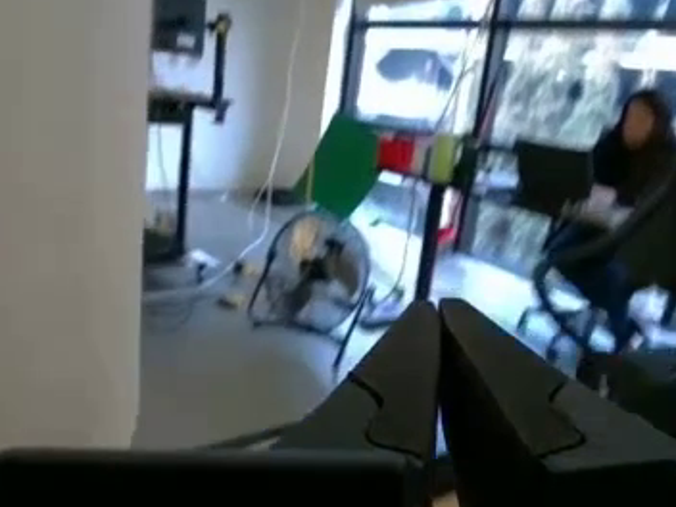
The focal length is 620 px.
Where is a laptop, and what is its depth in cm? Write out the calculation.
Pixel: (555, 169)
Edge pixels: (519, 178), (592, 178)
Size in the image = 592 − 519 = 73 px
Actual size ≈ 31.2 cm
Distance = focal length × actual size / size in the image = 620 × 31.2 / 73 = 265.0 cm
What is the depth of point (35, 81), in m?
0.131
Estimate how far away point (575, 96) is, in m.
3.694
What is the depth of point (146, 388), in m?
2.258
